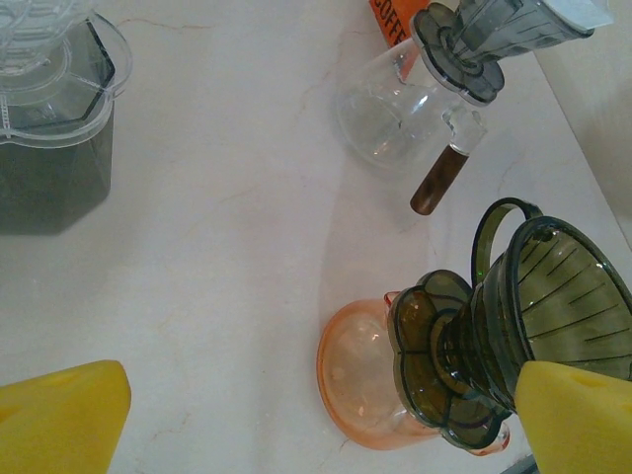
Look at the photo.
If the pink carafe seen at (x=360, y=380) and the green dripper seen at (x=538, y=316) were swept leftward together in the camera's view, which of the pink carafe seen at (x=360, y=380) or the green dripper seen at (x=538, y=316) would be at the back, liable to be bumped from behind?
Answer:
the green dripper
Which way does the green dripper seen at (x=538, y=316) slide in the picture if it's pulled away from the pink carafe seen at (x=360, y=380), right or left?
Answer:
right
